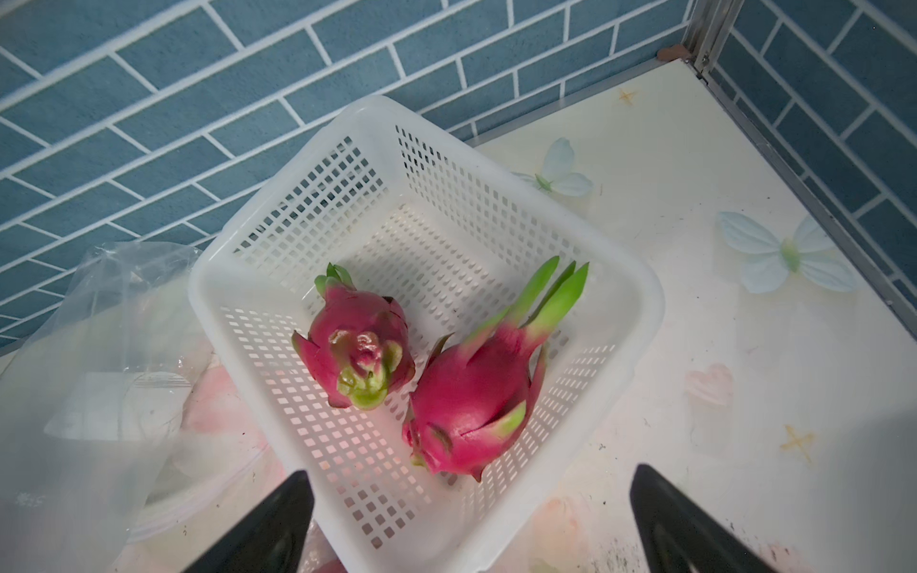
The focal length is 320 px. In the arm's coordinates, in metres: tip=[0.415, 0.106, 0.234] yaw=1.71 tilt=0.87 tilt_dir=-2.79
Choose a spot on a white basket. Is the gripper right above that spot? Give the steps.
White basket: at (387, 199)
Where the gripper would land: (516, 455)
Gap right in the picture ≈ -0.150 m
Gap up in the picture ≈ 0.265 m
Picture right, in the arm's axes = (cos(yaw), sin(yaw)) = (cos(1.71), sin(1.71)) = (-0.139, 0.990)
Picture up, in the arm's axes = (-sin(yaw), cos(yaw)) = (-0.990, -0.139)
Move = gap right * picture right + gap up * picture up = -0.150 * (-0.139, 0.990) + 0.265 * (-0.990, -0.139) = (-0.242, -0.185) m
New position = tip + move = (0.415, 0.106) + (-0.242, -0.185) = (0.173, -0.079) m
Distance to move = sqrt((-0.242)^2 + (-0.185)^2) = 0.305 m
Lined up (within 0.02 m)? 0.305 >= 0.02, so no
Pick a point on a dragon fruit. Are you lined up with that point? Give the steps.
Dragon fruit: at (355, 353)
Where the gripper would land: (516, 455)
Gap right in the picture ≈ -0.120 m
Gap up in the picture ≈ 0.068 m
Picture right, in the arm's axes = (cos(yaw), sin(yaw)) = (cos(1.71), sin(1.71)) = (-0.139, 0.990)
Picture up, in the arm's axes = (-sin(yaw), cos(yaw)) = (-0.990, -0.139)
Move = gap right * picture right + gap up * picture up = -0.120 * (-0.139, 0.990) + 0.068 * (-0.990, -0.139) = (-0.051, -0.128) m
New position = tip + move = (0.415, 0.106) + (-0.051, -0.128) = (0.364, -0.022) m
Distance to move = sqrt((-0.051)^2 + (-0.128)^2) = 0.138 m
Lined up (within 0.02 m)? 0.138 >= 0.02, so no
